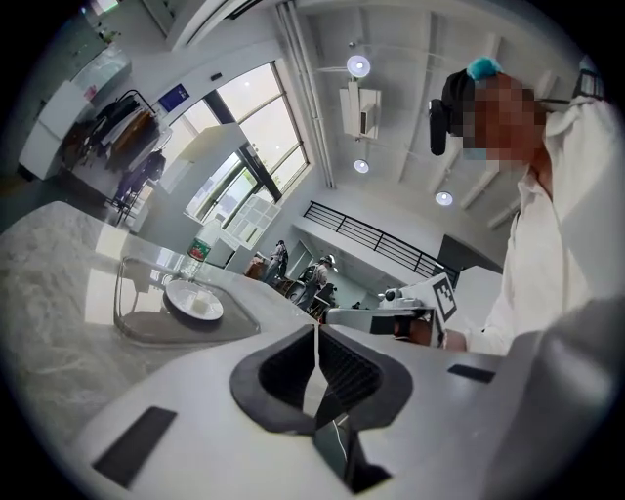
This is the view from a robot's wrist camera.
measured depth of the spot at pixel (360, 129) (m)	3.01
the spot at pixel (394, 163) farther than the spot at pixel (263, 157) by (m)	1.03
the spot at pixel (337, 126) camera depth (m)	4.34
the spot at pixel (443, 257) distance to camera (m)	4.15
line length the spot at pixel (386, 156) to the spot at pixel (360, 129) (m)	2.09
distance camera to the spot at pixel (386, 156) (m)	4.50
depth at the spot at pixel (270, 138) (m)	3.36
